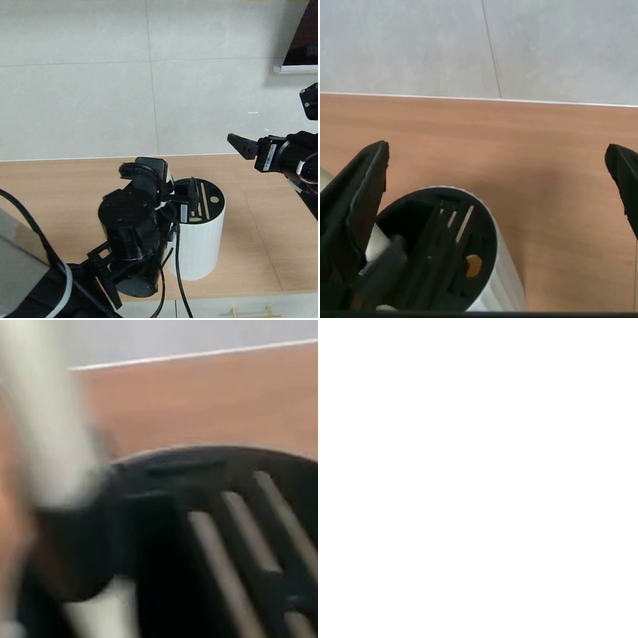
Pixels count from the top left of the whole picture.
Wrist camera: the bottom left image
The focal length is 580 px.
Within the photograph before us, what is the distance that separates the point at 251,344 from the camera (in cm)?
75.2

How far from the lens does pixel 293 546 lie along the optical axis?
19.8 cm

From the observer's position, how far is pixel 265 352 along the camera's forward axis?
75.5cm

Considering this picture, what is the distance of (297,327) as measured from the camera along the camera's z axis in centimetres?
75.9

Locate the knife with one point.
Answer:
[14, 349]

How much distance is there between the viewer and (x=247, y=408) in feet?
2.13

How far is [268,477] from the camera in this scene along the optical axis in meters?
0.22

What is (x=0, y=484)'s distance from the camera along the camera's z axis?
0.51 meters

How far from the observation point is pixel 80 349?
675 mm
